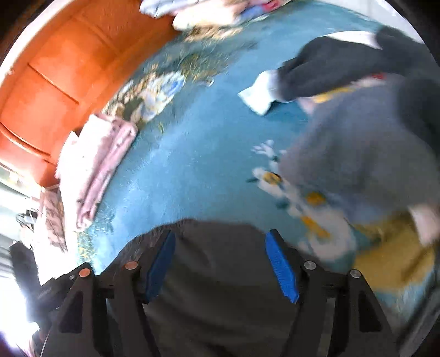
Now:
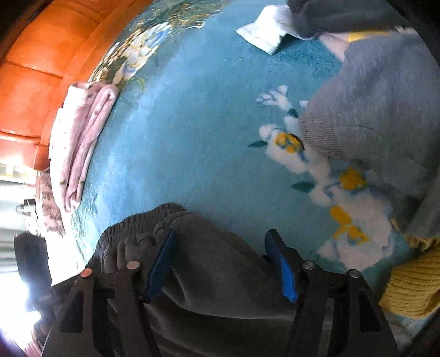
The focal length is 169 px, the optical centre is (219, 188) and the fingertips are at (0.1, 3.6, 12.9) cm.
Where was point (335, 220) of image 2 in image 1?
[306, 225]
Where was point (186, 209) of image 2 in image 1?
[198, 222]
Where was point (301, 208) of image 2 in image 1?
[281, 220]
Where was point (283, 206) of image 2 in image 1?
[269, 219]
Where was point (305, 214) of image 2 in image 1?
[284, 223]
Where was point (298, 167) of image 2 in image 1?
[279, 194]
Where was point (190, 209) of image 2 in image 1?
[201, 222]
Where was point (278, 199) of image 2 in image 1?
[266, 215]
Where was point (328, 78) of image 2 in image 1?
[302, 131]
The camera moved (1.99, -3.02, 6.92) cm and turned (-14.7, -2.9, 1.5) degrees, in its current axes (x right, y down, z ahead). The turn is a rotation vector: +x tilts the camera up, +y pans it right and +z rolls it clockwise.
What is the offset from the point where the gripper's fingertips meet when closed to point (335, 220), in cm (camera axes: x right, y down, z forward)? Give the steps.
In image 1: (306, 225)
Lens distortion: noticeable, but triangulation still works here
Without the rotation = (306, 225) rotated by (14.7, 2.9, -1.5) degrees = (316, 179)
Disparity in y = 179 − 220 = -41 px
Pixels from centre = 179 − 188 = -9 px
Depth = (focal length × move down − pixels from centre × move ahead) / disparity = (169 × (-3.02) − (-9) × 6.92) / (-41) = (-510.38 − (-62.28)) / (-41) = -448.1 / (-41) = 10.9 cm
Right of the camera ≈ 9.2 cm
Down from the camera ≈ 2.5 cm
Offset = (right, down, depth) − fingertips = (9.2, 2.5, 10.9) − (0.1, 3.6, 12.9) = (9.1, -1.1, -2.0) cm
Between the fingers? no
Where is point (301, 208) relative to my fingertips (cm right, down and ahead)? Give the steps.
In image 1: (281, 220)
Lens distortion: small
Without the rotation = (281, 220) rotated by (14.7, 2.9, -1.5) degrees = (290, 175)
Disparity in y = 175 − 208 = -33 px
Pixels from centre = 175 − 188 = -13 px
Depth = (focal length × move down − pixels from centre × move ahead) / disparity = (169 × (-3.02) − (-13) × 6.92) / (-33) = (-510.38 − (-89.96)) / (-33) = -420.42 / (-33) = 12.7 cm
Right of the camera ≈ 6.8 cm
Down from the camera ≈ 1.7 cm
Offset = (right, down, depth) − fingertips = (6.8, 1.7, 12.7) − (0.1, 3.6, 12.9) = (6.7, -1.9, -0.2) cm
Between the fingers? no
